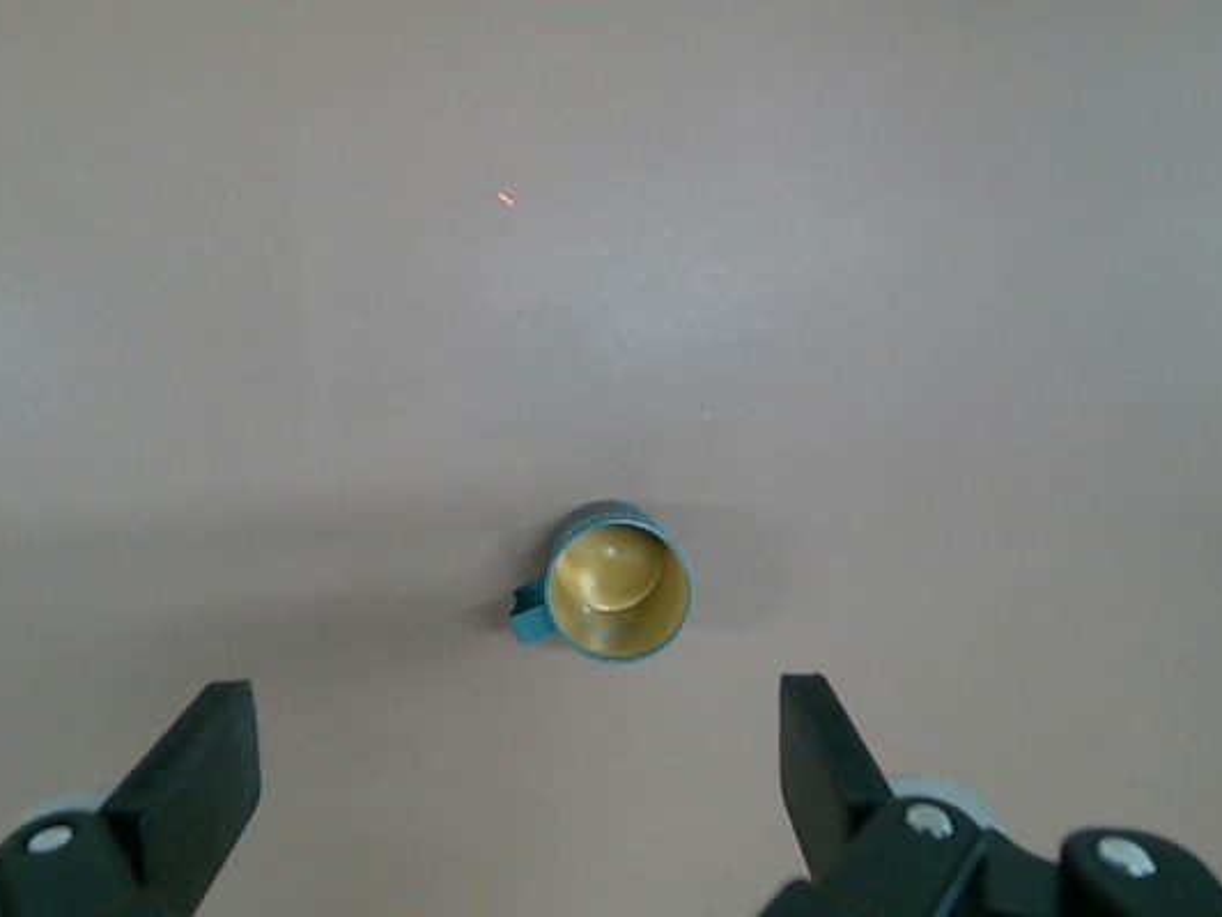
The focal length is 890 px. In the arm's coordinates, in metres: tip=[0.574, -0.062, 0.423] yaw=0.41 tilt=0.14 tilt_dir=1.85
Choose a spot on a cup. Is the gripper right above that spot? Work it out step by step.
Cup: at (614, 594)
Going straight down, the gripper lands at: (543, 477)
Gap right in the image ≈ 0.046 m
Gap up in the image ≈ -0.075 m
Image right, in the arm's axes = (cos(yaw), sin(yaw)) = (cos(0.41), sin(0.41)) = (0.917, 0.399)
Image up, in the arm's axes = (-sin(yaw), cos(yaw)) = (-0.399, 0.917)
Move = gap right * image right + gap up * image up = 0.046 * (0.917, 0.399) + (-0.075) * (-0.399, 0.917) = (0.072, -0.050) m
Target = tip + move = (0.574, -0.062) + (0.072, -0.050) = (0.646, -0.112) m
Length of the move = sqrt(0.072^2 + (-0.050)^2) = 0.088 m
Lined up (within 0.02 m)? 0.088 >= 0.02, so no
